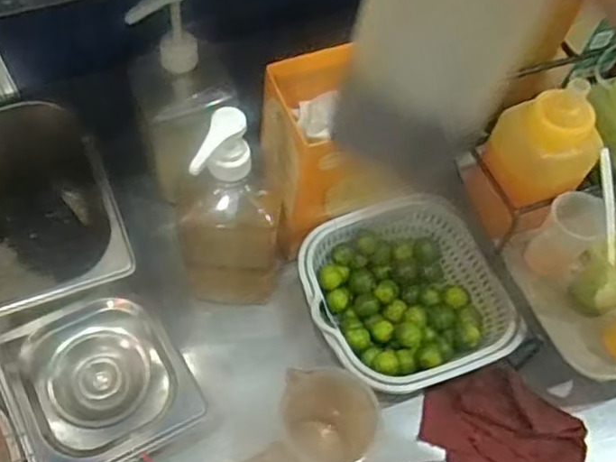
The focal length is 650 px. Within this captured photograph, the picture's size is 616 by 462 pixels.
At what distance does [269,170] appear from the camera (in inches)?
29.46

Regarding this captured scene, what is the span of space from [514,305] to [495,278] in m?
0.034

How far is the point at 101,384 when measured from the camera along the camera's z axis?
1.998 ft

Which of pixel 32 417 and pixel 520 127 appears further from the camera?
pixel 520 127

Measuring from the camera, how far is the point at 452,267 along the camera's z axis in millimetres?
782

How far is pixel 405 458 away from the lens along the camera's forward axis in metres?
0.692

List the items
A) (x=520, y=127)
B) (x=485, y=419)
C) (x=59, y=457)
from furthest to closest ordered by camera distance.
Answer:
(x=485, y=419) → (x=520, y=127) → (x=59, y=457)

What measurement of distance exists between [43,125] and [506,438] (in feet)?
2.078

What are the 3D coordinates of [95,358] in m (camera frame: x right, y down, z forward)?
(-0.206, 0.124, 0.612)

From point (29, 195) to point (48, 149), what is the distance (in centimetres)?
6.2

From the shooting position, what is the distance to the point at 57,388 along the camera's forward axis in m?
0.601

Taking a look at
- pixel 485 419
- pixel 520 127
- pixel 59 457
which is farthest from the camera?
pixel 485 419

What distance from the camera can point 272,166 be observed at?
735mm

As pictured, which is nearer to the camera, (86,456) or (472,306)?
(86,456)

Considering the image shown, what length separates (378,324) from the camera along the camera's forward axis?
73.3 cm

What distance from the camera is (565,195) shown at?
2.122 ft

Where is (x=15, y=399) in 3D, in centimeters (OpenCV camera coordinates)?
(-27.8, 16.1, 59.1)

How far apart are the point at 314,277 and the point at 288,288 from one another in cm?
8.1

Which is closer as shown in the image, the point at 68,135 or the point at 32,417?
the point at 32,417

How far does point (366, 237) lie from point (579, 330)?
0.232 m

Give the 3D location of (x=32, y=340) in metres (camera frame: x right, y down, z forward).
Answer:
(-0.262, 0.104, 0.593)

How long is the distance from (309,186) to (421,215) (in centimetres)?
15.6

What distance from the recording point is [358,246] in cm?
75.3
